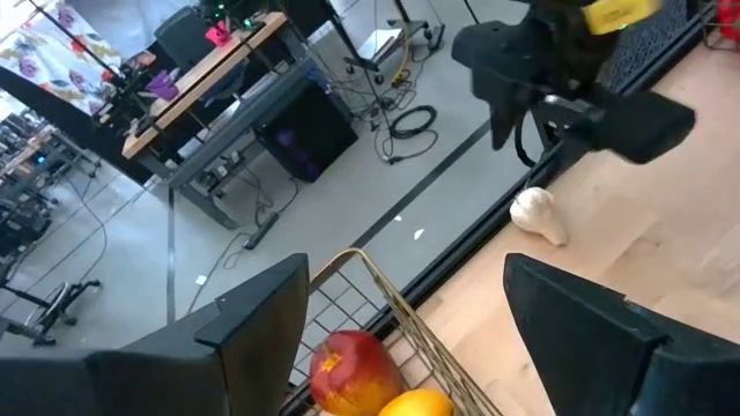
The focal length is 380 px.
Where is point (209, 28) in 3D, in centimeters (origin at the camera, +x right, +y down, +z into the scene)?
(-105.2, -118.3, 239.4)

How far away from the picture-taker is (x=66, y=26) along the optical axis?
10.782 feet

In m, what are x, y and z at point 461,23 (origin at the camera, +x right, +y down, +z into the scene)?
(0.664, -1.409, 2.788)

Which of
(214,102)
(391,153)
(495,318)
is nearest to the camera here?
(495,318)

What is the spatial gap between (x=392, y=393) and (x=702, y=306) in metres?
0.256

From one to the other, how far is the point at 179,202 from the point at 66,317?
1.379m

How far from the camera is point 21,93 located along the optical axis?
3361 millimetres

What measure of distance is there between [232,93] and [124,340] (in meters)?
1.938

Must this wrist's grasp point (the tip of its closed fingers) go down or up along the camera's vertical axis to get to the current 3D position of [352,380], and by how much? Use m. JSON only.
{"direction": "down", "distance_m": 0.125}

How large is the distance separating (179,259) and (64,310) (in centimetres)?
147.9

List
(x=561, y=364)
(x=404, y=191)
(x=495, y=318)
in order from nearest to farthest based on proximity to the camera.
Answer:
(x=561, y=364)
(x=495, y=318)
(x=404, y=191)

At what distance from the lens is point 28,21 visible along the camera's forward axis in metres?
3.183

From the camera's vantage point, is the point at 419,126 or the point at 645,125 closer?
the point at 645,125

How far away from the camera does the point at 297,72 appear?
234.0cm

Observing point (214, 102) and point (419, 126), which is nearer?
point (419, 126)

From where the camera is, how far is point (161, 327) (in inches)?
94.05

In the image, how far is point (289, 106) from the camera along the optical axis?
7.369ft

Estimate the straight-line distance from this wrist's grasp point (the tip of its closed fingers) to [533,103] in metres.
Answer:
0.182

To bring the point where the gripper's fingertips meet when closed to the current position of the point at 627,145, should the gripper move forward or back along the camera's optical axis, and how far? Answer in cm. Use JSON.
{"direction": "forward", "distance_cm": 12.6}

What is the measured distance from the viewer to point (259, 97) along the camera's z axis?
7.670ft

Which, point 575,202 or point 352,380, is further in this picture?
point 575,202

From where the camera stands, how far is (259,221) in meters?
2.564

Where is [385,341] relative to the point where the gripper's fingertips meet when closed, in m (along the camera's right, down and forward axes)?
(0.004, 0.124, 0.305)

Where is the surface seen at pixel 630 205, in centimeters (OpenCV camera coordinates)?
(25.4, -0.7, 36.6)

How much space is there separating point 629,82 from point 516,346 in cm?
34.1

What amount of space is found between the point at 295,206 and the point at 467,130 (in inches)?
46.14

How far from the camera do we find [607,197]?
38.5 centimetres
